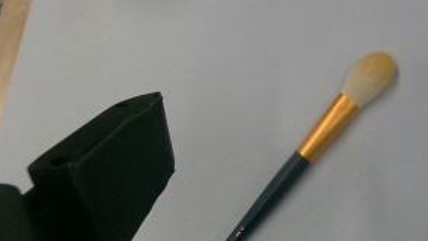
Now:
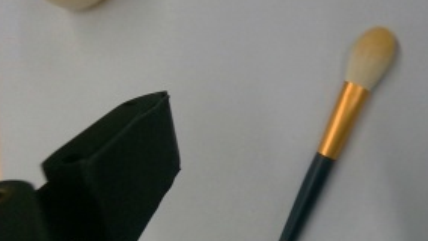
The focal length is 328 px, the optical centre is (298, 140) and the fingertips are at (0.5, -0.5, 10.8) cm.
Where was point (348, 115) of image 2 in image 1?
[333, 125]
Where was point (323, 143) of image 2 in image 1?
[303, 146]
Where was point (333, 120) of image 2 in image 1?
[318, 127]
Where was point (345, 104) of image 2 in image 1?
[333, 115]
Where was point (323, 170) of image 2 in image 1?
[296, 171]
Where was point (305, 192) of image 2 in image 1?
[272, 187]
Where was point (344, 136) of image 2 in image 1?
[325, 143]
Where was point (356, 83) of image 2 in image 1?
[349, 97]
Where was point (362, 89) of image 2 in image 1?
[353, 104]
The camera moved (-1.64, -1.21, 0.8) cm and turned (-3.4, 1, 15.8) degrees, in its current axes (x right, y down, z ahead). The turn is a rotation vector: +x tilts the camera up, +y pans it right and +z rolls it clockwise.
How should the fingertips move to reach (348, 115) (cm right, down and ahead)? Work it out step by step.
Same point in image 1: (333, 125)
Lens distortion: small
Without the rotation = (333, 125) rotated by (3.4, -1, -15.8) degrees = (319, 97)
Shift in x = 319 − 348 = -29 px
Pixels from centre = 319 − 298 = 21 px
Depth = (focal length × move right − pixels from centre × move ahead) ÷ shift = (328 × (-1.64) − 21 × 0.8) ÷ (-29) = (-537.92 − 16.8) ÷ (-29) = -554.72 ÷ (-29) = 19.1 cm
Right of the camera = (x − centre x) × depth ÷ focal length = (348 − 298) × 19.1 ÷ 328 = 2.9 cm
Down from the camera = (y − centre y) × depth ÷ focal length = (115 − 140) × 19.1 ÷ 328 = -1.5 cm
From the fingertips = (right, down, depth) − fingertips = (2.9, -1.5, 19.1) − (0.5, -0.5, 10.8) = (2.4, -1.0, 8.3) cm
Is that point where the fingertips would close? no
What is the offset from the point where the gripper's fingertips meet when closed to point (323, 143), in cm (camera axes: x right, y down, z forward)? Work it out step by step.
Same point in image 1: (303, 146)
Lens distortion: small
Without the rotation = (303, 146) rotated by (3.4, -1, -15.8) degrees = (296, 126)
Shift in x = 296 − 323 = -27 px
Pixels from centre = 296 − 298 = -2 px
Depth = (focal length × move right − pixels from centre × move ahead) ÷ shift = (328 × (-1.64) − (-2) × 0.8) ÷ (-27) = (-537.92 − (-1.6)) ÷ (-27) = -536.32 ÷ (-27) = 19.9 cm
Right of the camera = (x − centre x) × depth ÷ focal length = (323 − 298) × 19.9 ÷ 328 = 1.5 cm
Down from the camera = (y − centre y) × depth ÷ focal length = (143 − 140) × 19.9 ÷ 328 = 0.2 cm
From the fingertips = (right, down, depth) − fingertips = (1.5, 0.2, 19.9) − (0.5, -0.5, 10.8) = (1.0, 0.7, 9.1) cm
Is that point where the fingertips would close? no
